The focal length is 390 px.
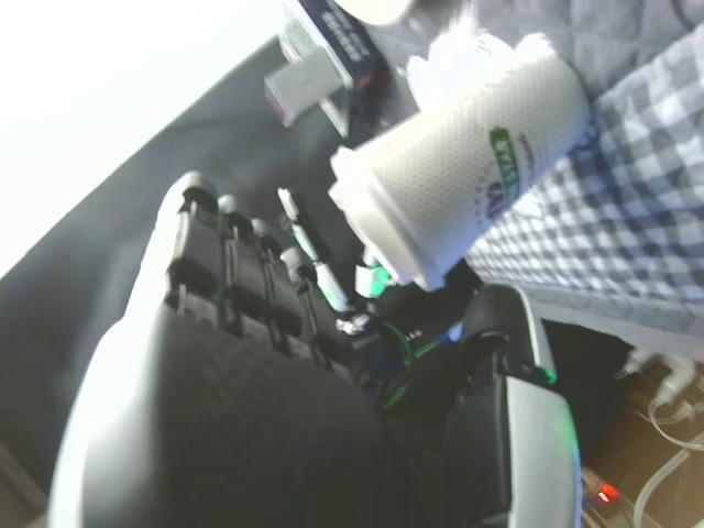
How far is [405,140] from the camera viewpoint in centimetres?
13.7

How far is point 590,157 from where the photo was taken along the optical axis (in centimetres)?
16.4

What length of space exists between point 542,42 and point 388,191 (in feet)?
0.31

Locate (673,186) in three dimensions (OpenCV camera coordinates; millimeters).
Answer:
(117, -43, 138)

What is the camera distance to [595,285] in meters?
0.24

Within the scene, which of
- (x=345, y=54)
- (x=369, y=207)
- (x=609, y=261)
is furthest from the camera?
(x=345, y=54)

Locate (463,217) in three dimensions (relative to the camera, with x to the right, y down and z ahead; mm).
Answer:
(37, -30, 140)

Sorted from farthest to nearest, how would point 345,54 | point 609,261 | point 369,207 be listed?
point 345,54
point 609,261
point 369,207

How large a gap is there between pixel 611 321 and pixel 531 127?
0.18 metres

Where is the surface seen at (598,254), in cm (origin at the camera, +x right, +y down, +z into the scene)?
(13.2, -2.5, 20.8)

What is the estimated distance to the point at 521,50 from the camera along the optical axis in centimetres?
15.7

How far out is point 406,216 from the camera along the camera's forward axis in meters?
0.13

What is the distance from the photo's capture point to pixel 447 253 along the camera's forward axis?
0.467 ft

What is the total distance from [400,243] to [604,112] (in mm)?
100

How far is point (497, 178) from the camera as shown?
0.14 meters

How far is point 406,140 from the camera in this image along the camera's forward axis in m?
0.14

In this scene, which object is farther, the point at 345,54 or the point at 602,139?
the point at 345,54

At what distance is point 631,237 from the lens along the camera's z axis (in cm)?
17.5

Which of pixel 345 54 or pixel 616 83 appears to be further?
pixel 345 54

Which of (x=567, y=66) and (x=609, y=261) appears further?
(x=609, y=261)

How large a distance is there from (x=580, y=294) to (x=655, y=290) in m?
0.07

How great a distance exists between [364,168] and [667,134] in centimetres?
10.7

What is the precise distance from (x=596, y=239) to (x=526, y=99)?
0.10m
